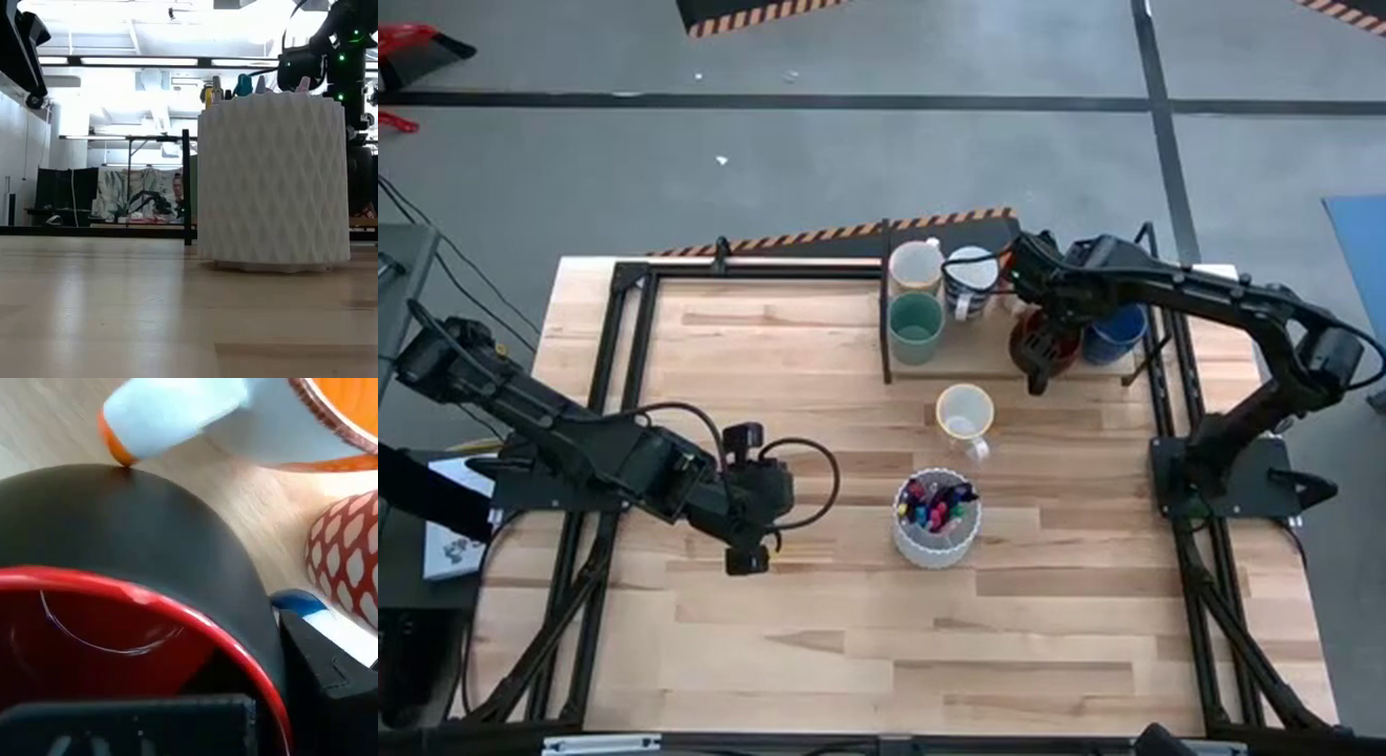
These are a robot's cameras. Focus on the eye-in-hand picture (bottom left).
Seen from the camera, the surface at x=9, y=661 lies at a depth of 12.3 centimetres.
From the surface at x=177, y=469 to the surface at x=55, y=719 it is 14.1 centimetres.
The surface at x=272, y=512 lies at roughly 17.8 centimetres from the camera.
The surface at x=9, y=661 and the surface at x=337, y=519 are 14.7 centimetres apart.
